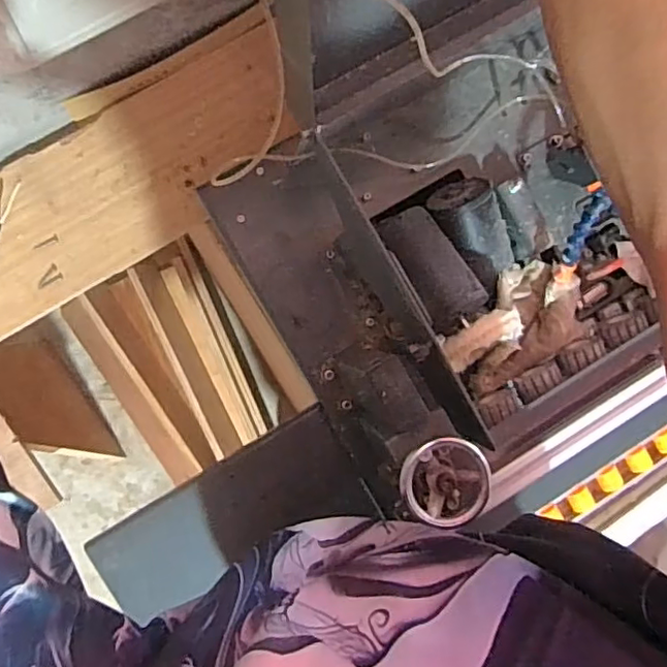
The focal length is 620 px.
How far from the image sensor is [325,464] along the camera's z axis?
0.712 meters

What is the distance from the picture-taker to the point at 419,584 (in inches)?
12.31

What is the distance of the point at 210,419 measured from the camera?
1.293m

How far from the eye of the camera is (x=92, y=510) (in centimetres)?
138.5

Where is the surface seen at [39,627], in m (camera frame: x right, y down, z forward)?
(-0.102, 0.102, 0.215)

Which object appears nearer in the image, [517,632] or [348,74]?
[517,632]

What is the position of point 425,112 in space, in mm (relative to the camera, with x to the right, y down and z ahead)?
(108, -258, 721)

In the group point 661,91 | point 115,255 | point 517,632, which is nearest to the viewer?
point 661,91

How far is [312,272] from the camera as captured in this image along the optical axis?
2.312ft

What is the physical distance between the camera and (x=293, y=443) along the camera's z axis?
710 millimetres

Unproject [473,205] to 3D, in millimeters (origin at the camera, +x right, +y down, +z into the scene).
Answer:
(154, -140, 681)

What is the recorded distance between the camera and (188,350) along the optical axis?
1318 millimetres

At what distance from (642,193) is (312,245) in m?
0.474

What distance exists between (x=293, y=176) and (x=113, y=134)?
0.865 ft

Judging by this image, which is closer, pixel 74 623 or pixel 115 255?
pixel 74 623

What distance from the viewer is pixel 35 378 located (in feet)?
3.964

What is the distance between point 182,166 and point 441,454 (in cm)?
50.3

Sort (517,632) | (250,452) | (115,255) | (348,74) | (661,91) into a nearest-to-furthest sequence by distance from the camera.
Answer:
(661,91), (517,632), (348,74), (250,452), (115,255)

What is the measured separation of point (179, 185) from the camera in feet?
2.592

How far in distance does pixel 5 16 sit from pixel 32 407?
0.878 m

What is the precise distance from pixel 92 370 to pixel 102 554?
30.47 inches

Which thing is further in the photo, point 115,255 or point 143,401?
point 143,401

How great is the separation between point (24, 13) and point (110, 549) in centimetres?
51.8
